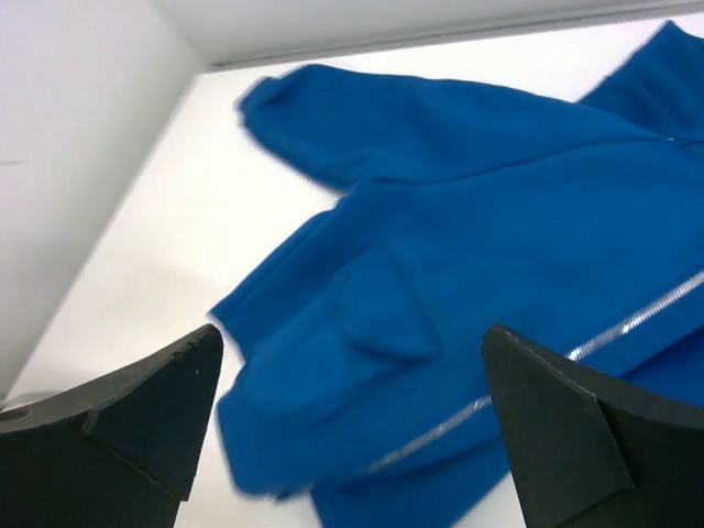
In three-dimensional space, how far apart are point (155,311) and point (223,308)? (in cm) ~13.7 cm
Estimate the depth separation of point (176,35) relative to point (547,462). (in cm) ~77.4 cm
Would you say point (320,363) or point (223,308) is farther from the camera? point (223,308)
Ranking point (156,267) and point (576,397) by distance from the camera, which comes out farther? point (156,267)
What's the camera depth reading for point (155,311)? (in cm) ~60.1 cm
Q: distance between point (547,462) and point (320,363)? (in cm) ~34.2 cm
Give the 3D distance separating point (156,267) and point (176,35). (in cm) ~53.2 cm
